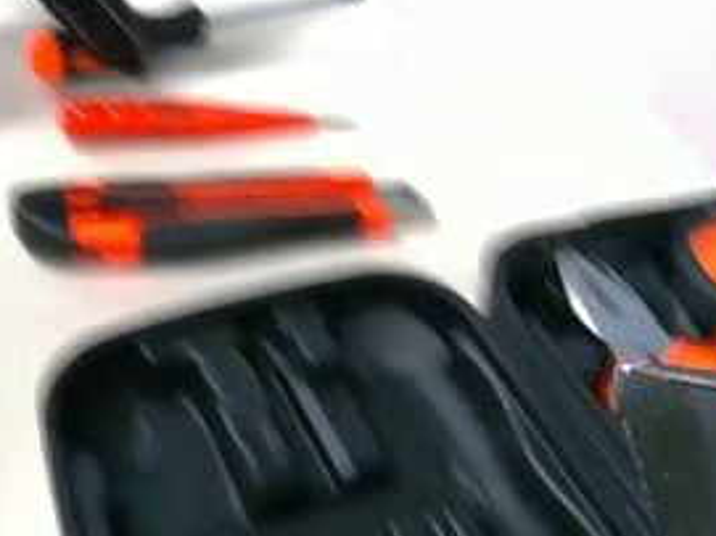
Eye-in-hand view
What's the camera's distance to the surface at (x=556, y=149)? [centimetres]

46.1 cm

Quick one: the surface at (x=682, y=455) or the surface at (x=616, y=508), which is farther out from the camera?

the surface at (x=616, y=508)

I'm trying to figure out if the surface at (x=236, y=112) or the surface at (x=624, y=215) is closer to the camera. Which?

the surface at (x=624, y=215)

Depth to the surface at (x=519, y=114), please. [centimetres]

47.8 cm

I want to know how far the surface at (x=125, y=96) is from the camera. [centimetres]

45.5 cm

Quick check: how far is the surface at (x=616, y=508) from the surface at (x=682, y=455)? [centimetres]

20.3 cm

